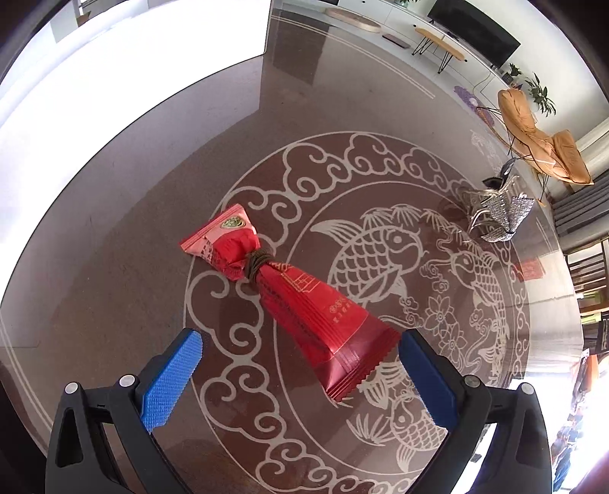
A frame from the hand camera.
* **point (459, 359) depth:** 0.144 m
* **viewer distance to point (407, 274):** 0.151 m
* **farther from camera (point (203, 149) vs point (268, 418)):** point (203, 149)
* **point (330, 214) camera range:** 0.151 m
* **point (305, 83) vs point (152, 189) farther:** point (305, 83)
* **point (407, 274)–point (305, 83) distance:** 0.203 m
